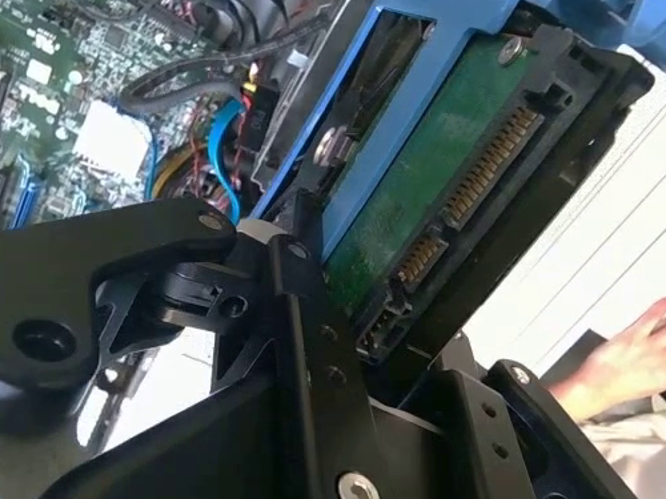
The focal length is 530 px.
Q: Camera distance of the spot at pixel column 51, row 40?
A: The camera is 13.4 inches from the spot at pixel column 51, row 40.
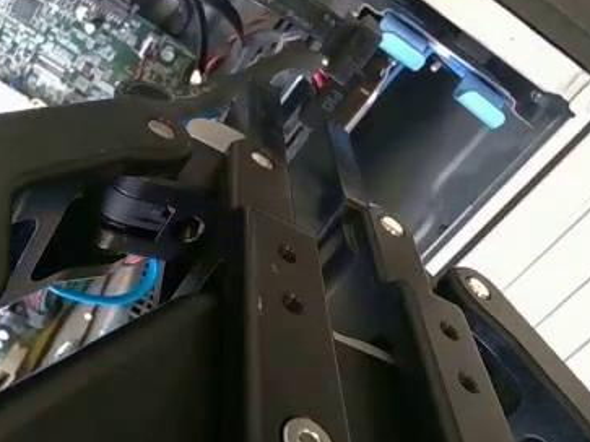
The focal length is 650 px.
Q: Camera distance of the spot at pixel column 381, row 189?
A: The camera is 11.0 inches from the spot at pixel column 381, row 189.
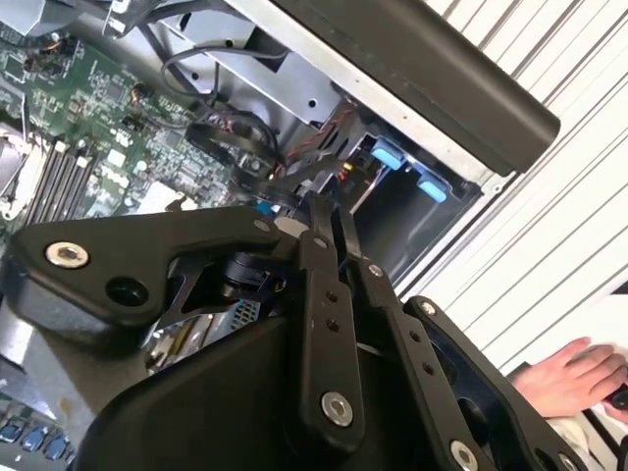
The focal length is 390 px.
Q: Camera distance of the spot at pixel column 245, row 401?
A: The camera is 2.6 inches from the spot at pixel column 245, row 401.
